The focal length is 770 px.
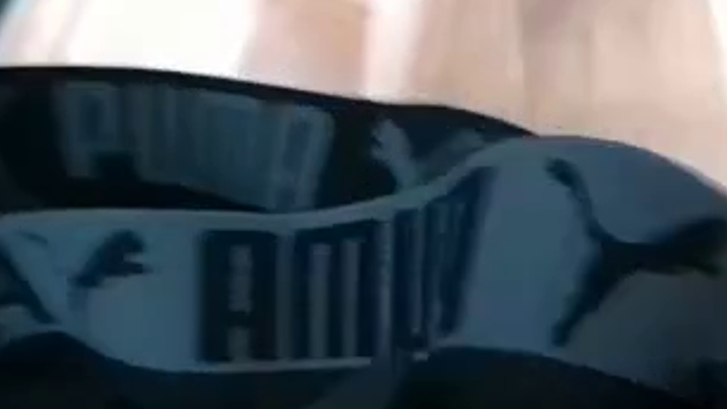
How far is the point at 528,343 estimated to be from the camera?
0.350 feet

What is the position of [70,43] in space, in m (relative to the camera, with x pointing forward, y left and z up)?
(0.313, 0.108, 0.060)

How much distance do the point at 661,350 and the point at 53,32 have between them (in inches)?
11.37

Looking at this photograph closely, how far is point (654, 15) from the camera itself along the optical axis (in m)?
0.169

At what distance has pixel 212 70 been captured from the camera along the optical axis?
9.90 inches

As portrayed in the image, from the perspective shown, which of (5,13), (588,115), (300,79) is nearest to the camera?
(588,115)

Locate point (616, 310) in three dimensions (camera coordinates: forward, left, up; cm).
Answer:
(10.5, -3.6, -1.5)

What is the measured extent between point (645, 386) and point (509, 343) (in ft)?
0.067

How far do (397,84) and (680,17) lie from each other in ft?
0.238

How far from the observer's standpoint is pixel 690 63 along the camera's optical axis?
0.514ft

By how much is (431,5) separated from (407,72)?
0.023m

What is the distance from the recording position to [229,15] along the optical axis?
0.266 m

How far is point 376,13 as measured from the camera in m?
0.225

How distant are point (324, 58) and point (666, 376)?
0.148m

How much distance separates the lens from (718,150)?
14.1 cm

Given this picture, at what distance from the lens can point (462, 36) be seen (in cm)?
20.0

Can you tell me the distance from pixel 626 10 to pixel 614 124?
0.034 m

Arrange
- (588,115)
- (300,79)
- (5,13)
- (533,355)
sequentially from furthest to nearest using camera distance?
(5,13) → (300,79) → (588,115) → (533,355)

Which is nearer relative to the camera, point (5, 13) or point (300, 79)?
point (300, 79)

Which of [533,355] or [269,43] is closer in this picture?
[533,355]

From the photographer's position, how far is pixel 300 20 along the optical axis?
0.243 metres

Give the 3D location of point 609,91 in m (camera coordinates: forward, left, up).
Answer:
(0.164, -0.054, 0.025)

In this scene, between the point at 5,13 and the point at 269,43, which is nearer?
the point at 269,43
